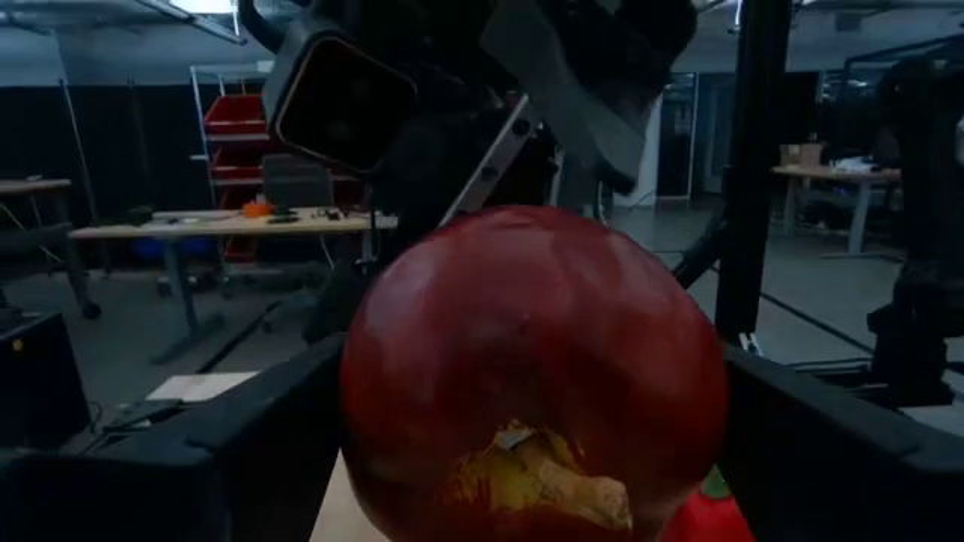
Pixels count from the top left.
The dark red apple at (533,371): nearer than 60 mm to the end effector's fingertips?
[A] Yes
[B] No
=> A
